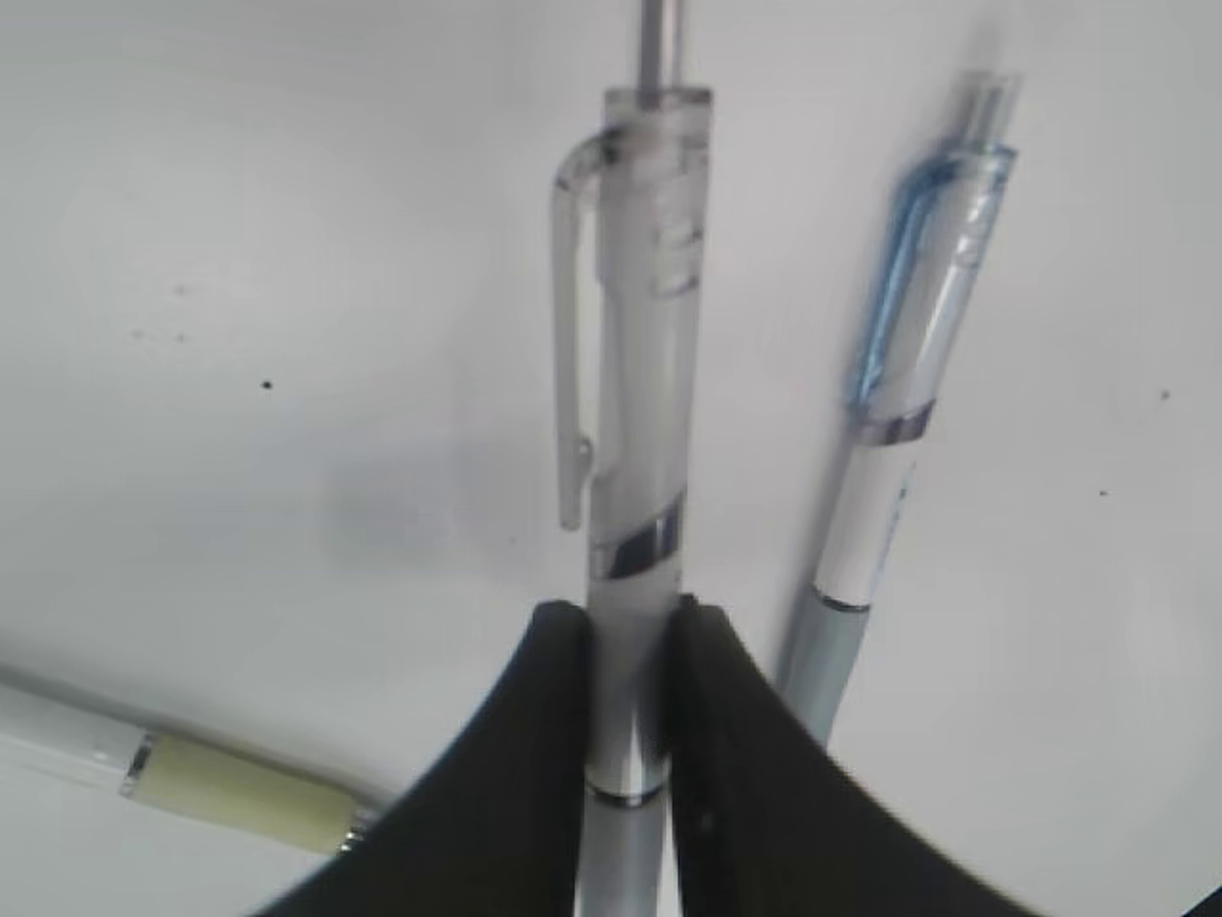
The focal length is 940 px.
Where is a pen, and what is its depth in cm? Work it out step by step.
Location: (948, 201)
Opposite edges: (854, 389), (930, 414)
Apparent span = √((930 - 854)² + (414 - 389)²) = 80 px
Physical span ≈ 1.4 cm
Distance = focal length · physical span / apparent span = 940 · 1.4 / 80 = 16.4 cm
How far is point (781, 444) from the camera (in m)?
0.173
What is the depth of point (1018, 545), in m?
0.190
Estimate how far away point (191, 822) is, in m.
0.180
